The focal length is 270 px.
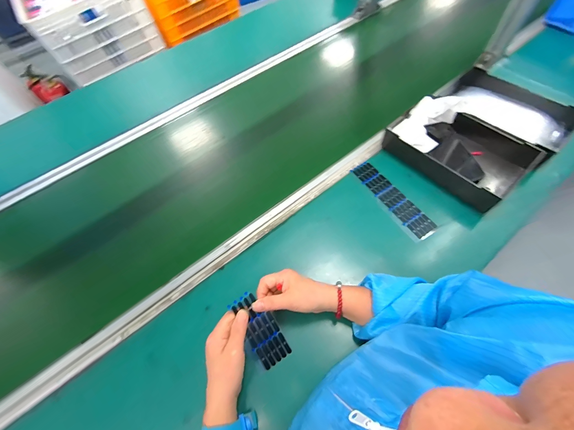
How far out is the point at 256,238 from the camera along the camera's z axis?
0.521 meters

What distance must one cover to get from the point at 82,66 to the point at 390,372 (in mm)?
1658

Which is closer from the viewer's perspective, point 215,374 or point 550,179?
point 215,374

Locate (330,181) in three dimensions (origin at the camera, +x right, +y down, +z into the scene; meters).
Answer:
(0.093, -0.072, 0.584)

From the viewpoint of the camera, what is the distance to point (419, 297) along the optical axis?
1.258 feet

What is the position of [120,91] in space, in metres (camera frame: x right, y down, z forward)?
(-0.800, -0.594, 1.291)

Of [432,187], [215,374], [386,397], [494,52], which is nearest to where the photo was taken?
[386,397]

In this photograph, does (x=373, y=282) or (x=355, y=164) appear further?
(x=355, y=164)

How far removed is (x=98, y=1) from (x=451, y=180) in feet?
5.041

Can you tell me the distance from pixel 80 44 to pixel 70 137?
0.426m

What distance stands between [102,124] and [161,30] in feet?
1.961

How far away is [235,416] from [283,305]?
151 millimetres

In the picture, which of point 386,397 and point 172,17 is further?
point 172,17

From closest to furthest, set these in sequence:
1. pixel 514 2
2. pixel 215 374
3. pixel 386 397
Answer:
pixel 386 397
pixel 215 374
pixel 514 2

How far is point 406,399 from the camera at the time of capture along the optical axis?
238 millimetres

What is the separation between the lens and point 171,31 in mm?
1437

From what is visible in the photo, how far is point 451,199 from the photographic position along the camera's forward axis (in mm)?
543

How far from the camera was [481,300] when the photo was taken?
0.299 m

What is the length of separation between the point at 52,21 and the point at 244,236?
4.376ft

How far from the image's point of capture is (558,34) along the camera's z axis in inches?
31.94

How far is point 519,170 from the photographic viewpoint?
0.549 meters

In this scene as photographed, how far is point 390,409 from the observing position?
0.230 m

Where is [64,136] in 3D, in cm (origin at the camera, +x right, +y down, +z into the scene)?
(-93.5, -33.0, 113.0)
